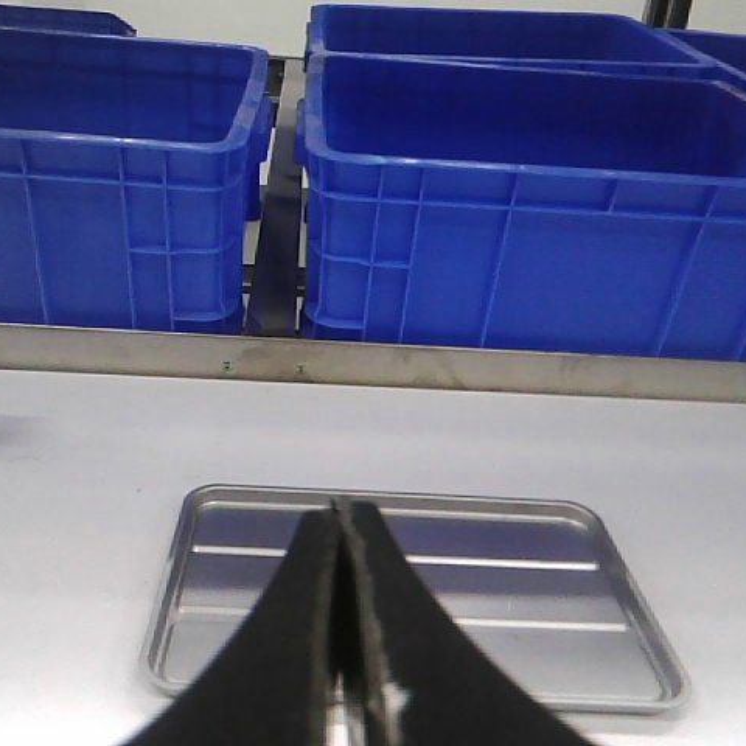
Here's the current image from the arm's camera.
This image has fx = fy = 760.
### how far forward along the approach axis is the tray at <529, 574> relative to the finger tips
Approximately 24.5 cm

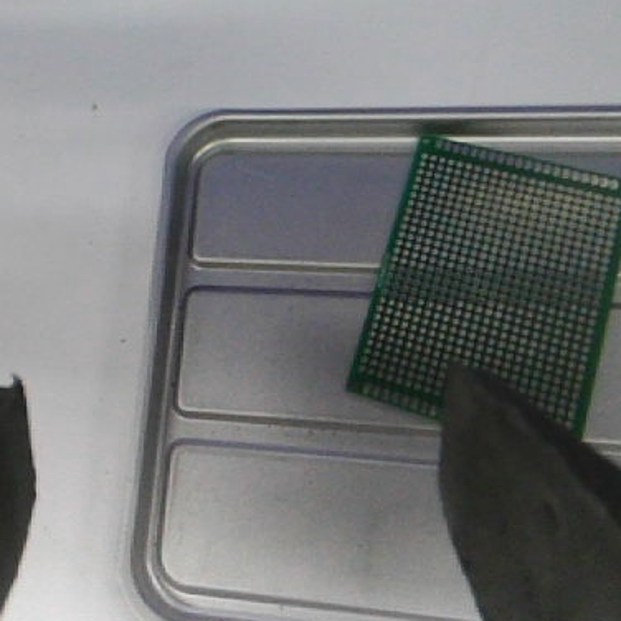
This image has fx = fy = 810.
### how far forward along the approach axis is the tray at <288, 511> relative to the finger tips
Approximately 8.0 cm

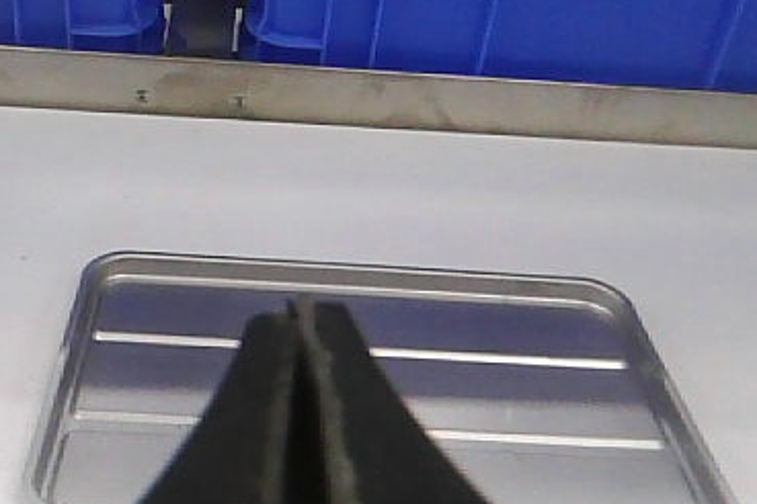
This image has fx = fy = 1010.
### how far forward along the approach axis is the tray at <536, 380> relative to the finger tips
Approximately 24.5 cm

